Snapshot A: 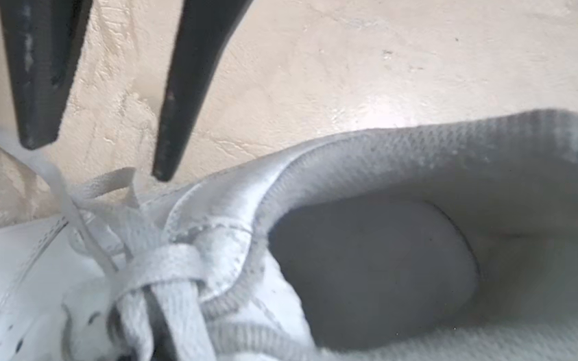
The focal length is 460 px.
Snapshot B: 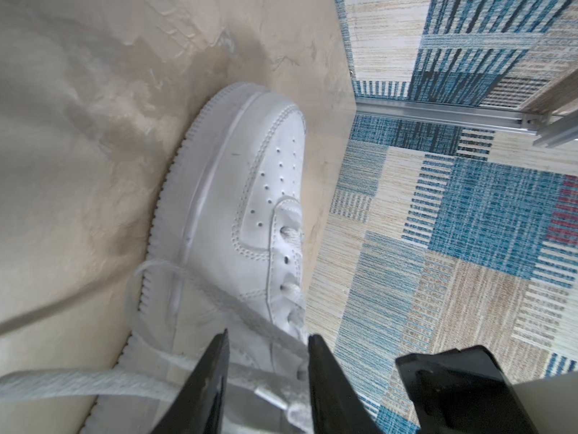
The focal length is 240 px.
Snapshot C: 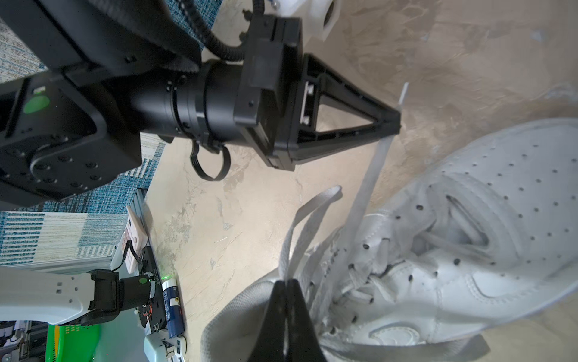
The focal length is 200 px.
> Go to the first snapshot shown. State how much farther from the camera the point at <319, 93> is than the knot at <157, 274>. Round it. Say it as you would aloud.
Sixteen centimetres
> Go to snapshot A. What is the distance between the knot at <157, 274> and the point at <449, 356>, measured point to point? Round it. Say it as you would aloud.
Eight centimetres
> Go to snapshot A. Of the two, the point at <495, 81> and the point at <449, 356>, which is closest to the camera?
The point at <449, 356>
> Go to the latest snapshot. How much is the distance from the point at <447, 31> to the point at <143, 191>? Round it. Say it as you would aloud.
Eighty centimetres
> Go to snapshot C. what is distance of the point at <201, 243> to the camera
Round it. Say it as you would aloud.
Thirty-nine centimetres
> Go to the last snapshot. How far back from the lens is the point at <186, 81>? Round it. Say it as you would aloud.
Fourteen centimetres
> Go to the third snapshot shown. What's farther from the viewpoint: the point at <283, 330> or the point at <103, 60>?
The point at <103, 60>
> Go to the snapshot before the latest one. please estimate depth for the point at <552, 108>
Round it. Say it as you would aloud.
Fifty-one centimetres
